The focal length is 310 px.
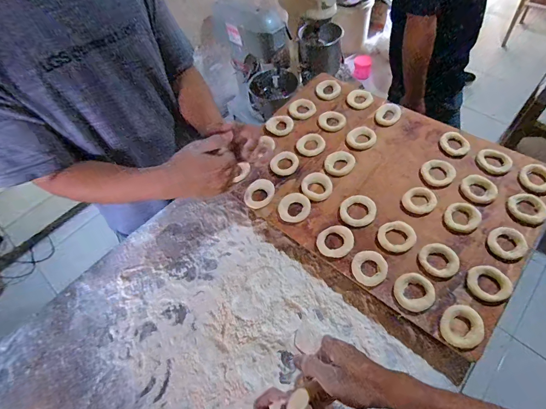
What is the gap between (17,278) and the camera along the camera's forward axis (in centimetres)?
168.4

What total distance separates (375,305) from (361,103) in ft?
1.554

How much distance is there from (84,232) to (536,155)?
2.563m

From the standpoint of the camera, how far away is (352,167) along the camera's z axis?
0.653 metres

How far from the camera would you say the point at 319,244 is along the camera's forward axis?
1.853 feet

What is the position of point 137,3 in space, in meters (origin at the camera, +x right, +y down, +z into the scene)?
(-0.244, -0.370, 0.602)

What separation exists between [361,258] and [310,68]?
168.9 centimetres

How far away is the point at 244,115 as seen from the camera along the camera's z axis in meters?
2.035

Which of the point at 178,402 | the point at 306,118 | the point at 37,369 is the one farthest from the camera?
the point at 306,118

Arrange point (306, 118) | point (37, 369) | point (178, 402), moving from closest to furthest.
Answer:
point (178, 402) → point (37, 369) → point (306, 118)

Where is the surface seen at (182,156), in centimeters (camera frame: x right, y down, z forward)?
(-14.5, -7.9, 53.3)

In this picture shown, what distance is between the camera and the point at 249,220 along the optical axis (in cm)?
65.5

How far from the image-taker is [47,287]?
172.5cm

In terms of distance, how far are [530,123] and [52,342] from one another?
6.657 feet

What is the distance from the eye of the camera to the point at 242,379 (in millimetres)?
494

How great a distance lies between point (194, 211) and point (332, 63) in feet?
5.454

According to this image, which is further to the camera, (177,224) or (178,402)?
(177,224)

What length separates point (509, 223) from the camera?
0.522 metres

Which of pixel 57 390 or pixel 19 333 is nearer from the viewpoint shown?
pixel 57 390

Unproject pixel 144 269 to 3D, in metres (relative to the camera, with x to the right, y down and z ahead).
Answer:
(-0.244, 0.127, 0.634)

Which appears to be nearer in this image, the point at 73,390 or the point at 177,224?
the point at 73,390

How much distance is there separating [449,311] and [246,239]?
15.17 inches

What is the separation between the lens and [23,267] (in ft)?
5.576
